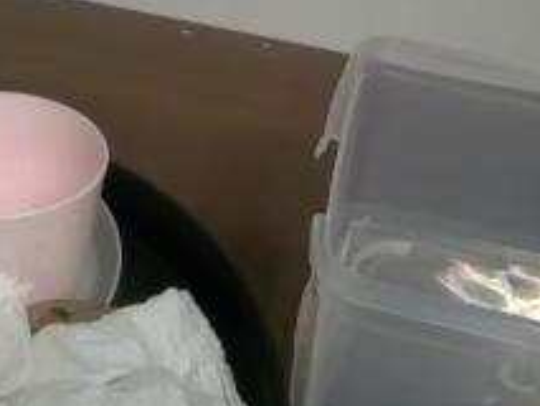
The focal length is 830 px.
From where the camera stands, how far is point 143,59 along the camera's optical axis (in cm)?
56.6

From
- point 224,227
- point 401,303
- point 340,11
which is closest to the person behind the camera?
point 401,303

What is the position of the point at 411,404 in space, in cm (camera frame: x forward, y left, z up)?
(25.2, -4.2, -5.9)

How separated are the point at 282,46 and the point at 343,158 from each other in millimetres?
306

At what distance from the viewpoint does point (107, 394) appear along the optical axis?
24.7cm

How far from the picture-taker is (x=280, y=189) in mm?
458

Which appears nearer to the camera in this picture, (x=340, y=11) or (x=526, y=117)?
(x=526, y=117)

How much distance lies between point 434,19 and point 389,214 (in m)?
0.234

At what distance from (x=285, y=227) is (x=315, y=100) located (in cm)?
14.9

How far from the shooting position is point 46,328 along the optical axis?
26.1cm

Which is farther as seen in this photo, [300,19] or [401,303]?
[300,19]

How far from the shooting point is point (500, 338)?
0.224 metres

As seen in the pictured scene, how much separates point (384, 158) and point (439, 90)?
4.7cm

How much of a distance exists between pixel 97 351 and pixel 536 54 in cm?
44.8

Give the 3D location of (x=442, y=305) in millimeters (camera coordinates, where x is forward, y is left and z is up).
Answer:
(227, -46, -27)

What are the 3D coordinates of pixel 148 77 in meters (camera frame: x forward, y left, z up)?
(0.545, 0.082, 0.085)

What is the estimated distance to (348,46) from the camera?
0.621m

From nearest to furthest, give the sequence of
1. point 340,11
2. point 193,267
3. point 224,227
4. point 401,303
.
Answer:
1. point 401,303
2. point 193,267
3. point 224,227
4. point 340,11

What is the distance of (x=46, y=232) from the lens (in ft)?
0.864

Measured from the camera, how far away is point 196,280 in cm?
36.7

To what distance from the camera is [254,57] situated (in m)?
0.596

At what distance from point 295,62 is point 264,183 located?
0.544 feet
